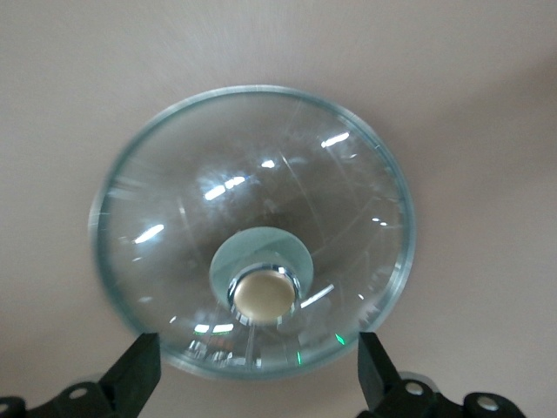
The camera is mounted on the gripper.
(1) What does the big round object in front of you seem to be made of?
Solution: Clear glass, with a metallic-looking knob
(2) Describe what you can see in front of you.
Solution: A round, see-through object that looks like a pot lid, with a knob near its middle, sits on a plain beige surface. Bright reflections show across it, and my two dark gripper fingers reach in from the bottom of the view.
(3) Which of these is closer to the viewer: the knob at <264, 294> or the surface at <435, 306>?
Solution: knob at <264, 294>
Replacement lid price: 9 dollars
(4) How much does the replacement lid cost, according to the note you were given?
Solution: 9 dollars
